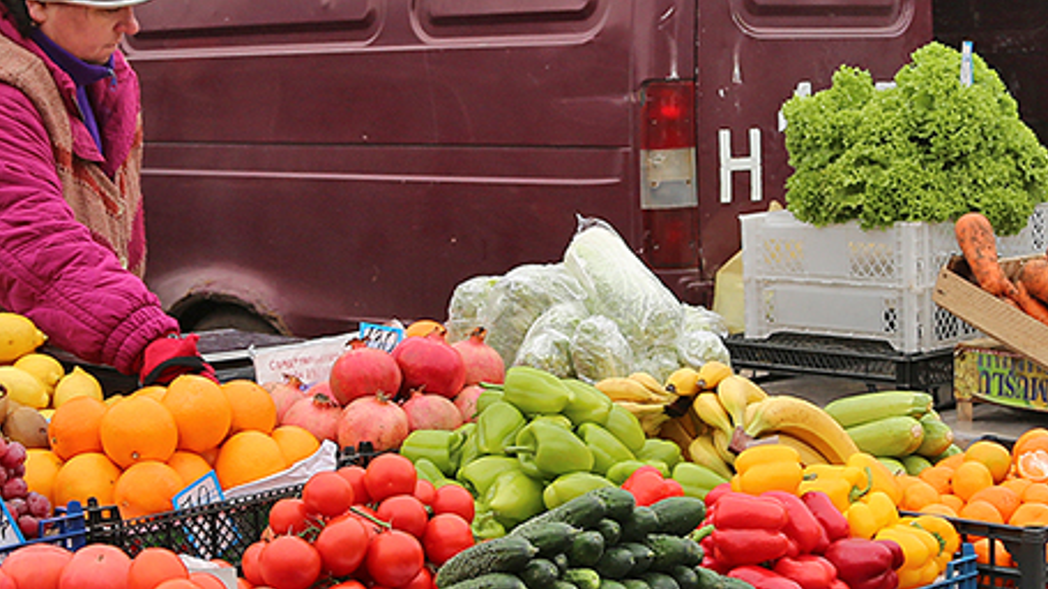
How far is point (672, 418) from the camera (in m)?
3.672
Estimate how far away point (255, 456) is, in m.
3.053
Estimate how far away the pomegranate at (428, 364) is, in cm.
352.7
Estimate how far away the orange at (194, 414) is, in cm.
302.7
